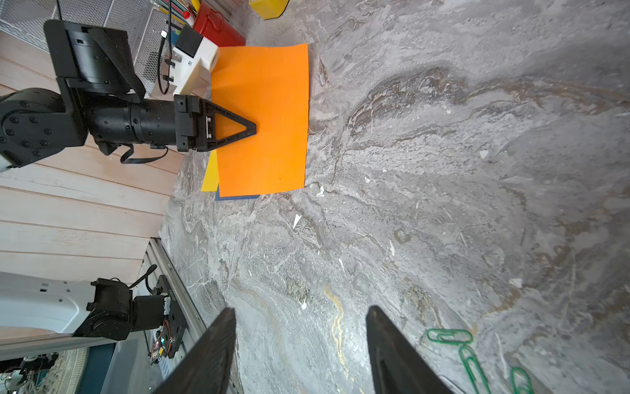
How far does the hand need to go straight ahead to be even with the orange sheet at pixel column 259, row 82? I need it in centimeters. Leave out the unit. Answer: 30.5
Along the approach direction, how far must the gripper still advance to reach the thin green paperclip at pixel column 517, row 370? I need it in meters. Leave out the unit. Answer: 0.014
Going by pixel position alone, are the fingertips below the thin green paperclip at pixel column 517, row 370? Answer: no
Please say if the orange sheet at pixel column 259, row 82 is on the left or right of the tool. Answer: left
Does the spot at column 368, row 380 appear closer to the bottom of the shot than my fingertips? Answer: yes
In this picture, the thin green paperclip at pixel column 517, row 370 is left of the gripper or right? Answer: right
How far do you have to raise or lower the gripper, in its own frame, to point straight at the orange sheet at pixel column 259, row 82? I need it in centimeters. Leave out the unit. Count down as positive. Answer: -8.0
